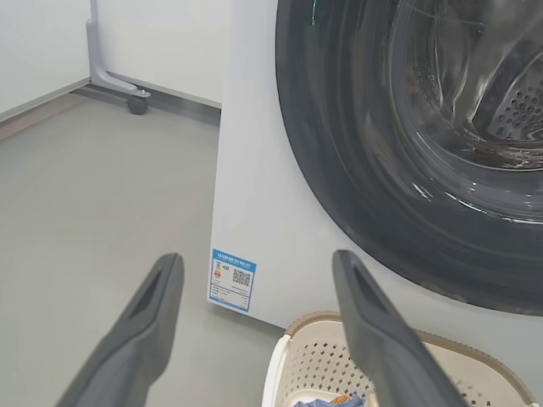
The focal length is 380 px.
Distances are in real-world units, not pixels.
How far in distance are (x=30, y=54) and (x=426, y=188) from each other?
2.878 feet

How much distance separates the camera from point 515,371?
0.438 meters

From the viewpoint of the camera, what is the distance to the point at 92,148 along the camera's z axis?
825 mm

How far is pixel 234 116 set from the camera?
37.5cm

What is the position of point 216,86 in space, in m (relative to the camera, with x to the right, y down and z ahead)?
(-0.139, -0.296, 0.958)

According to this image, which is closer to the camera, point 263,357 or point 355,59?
point 355,59

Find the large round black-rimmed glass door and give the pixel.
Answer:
(516, 102)

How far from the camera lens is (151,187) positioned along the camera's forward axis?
0.756 meters

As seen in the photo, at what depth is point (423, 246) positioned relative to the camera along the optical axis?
0.368 m

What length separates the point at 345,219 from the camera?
0.369 metres

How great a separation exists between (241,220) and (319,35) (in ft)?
0.726

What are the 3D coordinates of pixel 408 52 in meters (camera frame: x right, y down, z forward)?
(0.110, -0.122, 0.312)

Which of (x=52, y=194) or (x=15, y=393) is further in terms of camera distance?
(x=52, y=194)

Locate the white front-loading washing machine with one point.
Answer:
[250, 180]

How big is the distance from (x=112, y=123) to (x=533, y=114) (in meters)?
0.865

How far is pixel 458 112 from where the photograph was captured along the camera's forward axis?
13.37 inches

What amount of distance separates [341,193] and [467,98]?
133 mm

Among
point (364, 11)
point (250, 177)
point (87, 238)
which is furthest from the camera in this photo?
point (87, 238)

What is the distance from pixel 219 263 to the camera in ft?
1.607
